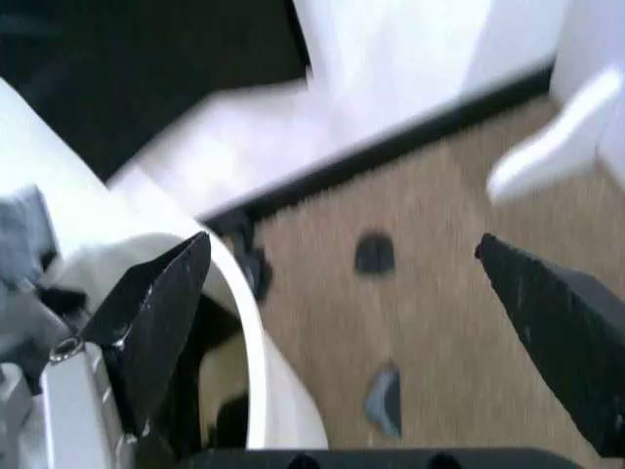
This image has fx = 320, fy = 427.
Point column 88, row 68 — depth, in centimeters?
34.1 centimeters

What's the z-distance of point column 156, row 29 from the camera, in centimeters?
33.2 centimeters

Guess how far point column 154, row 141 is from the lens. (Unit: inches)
16.6 inches

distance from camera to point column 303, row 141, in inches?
19.7 inches

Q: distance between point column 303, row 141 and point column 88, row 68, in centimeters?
28.1 centimeters

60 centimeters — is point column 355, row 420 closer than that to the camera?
yes

